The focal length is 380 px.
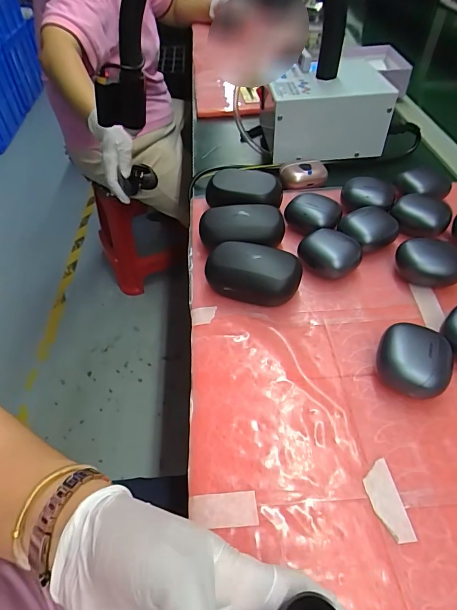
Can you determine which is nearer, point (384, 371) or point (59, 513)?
point (59, 513)

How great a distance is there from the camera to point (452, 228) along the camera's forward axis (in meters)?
0.39

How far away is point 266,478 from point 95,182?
105.7 cm

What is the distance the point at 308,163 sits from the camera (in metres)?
0.48

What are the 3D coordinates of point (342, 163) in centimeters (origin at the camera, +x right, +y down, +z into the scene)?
(15.5, -19.3, 51.2)

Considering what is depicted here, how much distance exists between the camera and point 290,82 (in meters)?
0.48

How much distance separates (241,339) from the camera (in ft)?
1.06

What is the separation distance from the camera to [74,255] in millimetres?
1493

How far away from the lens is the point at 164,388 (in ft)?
3.70

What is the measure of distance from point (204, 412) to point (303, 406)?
0.244 ft

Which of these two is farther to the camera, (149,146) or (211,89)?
(149,146)

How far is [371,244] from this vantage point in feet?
1.23

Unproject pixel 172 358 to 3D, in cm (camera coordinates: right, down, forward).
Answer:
(-17.2, 16.5, 115.8)

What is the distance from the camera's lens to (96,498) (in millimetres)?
192

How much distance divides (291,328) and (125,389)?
90.8 centimetres

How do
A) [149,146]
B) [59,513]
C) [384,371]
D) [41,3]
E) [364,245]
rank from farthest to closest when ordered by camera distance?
[149,146] > [41,3] > [364,245] > [384,371] > [59,513]

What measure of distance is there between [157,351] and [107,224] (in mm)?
518

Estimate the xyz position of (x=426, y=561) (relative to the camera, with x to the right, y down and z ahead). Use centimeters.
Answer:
(11.2, 14.6, 21.4)

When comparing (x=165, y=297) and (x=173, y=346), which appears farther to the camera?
(x=165, y=297)

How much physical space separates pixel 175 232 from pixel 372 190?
1.05m

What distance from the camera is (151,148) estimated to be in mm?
994

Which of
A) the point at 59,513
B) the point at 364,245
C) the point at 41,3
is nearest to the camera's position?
the point at 59,513
